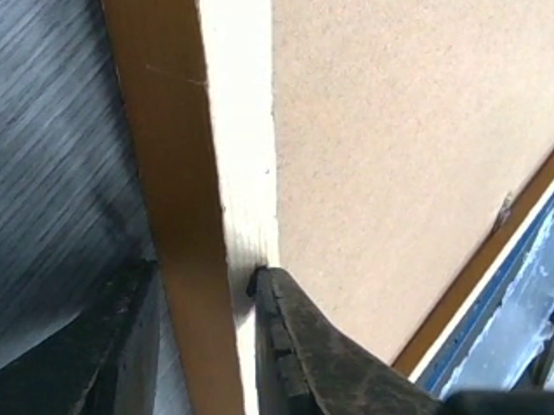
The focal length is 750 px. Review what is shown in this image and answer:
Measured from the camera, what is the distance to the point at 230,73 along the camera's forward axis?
0.349 feet

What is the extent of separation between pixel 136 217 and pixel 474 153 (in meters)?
0.17

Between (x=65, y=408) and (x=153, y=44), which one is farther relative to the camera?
(x=153, y=44)

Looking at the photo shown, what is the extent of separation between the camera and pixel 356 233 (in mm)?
218

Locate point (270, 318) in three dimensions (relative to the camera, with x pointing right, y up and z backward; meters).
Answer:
(-0.001, -0.017, -0.115)

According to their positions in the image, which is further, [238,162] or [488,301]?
[488,301]

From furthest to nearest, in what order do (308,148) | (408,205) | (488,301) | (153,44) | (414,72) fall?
(488,301) > (408,205) > (414,72) > (308,148) > (153,44)

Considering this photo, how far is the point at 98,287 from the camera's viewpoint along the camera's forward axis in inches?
5.52

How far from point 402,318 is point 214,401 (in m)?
0.14

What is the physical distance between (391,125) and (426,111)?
22mm

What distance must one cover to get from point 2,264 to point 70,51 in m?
0.04

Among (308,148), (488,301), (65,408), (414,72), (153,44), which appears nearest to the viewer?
(65,408)

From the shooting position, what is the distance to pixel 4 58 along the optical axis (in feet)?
0.32

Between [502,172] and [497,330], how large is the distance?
1.012ft

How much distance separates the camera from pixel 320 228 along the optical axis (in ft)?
0.64

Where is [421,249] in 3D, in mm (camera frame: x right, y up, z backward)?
(52, -15, -281)

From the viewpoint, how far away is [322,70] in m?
0.16

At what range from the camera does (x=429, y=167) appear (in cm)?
24.5

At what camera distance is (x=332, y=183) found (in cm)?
18.8

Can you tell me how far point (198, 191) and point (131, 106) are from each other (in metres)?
0.02

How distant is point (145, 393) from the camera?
0.12 metres

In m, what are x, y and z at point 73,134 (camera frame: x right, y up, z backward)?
(-0.032, 0.011, -0.115)

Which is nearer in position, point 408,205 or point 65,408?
point 65,408
